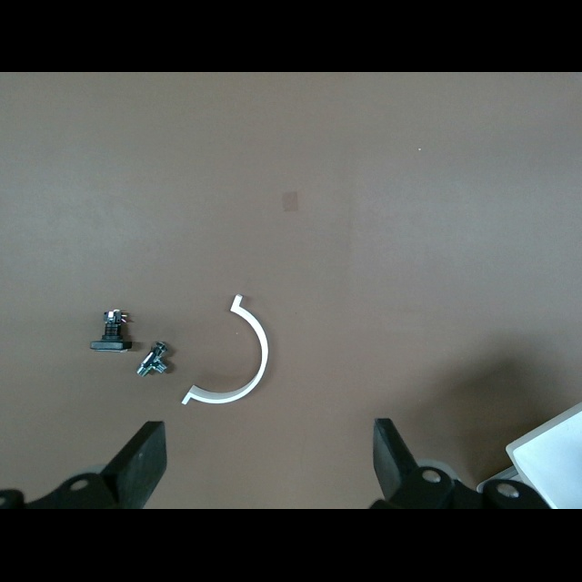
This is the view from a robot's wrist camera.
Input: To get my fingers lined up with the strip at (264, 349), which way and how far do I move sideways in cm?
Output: 3.7 centimetres left
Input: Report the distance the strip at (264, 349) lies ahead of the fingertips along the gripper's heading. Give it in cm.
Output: 38.9 centimetres
